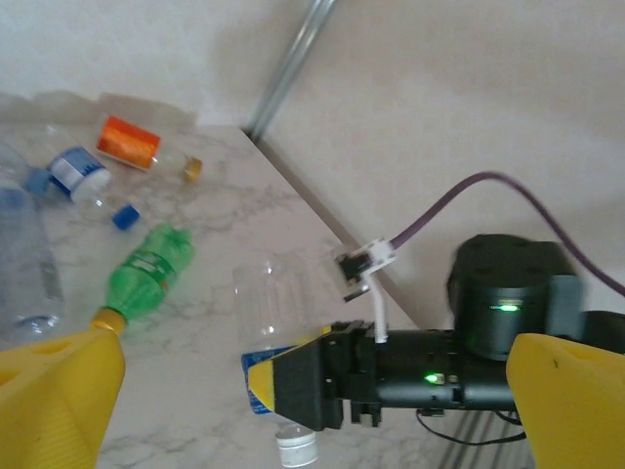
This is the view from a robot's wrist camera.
The left/right gap between the gripper fingers and the green bottle measures 0.183 m left.
The gripper's remaining advance to be level with the green bottle is 0.246 m.
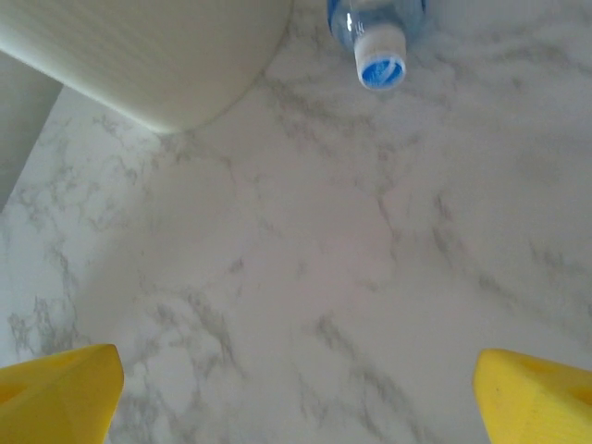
The left/right gap between the gripper fingers and the white cap measures 0.048 m right.
The gripper's remaining advance to be level with the blue-capped bottle is 0.178 m.
